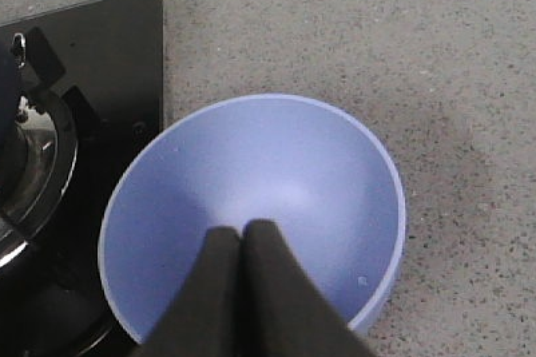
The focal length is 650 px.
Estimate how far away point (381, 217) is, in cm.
31.6
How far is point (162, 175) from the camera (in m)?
0.365
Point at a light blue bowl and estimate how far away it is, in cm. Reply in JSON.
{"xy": [290, 161], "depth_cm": 38.2}
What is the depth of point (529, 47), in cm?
42.7
